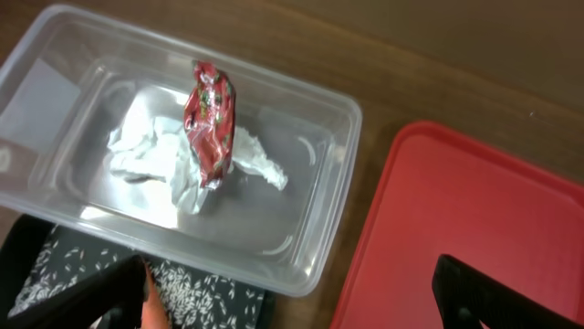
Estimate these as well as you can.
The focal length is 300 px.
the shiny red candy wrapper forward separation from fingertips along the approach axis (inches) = 8.9
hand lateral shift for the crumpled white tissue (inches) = 6.2 to the left
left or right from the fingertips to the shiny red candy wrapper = left
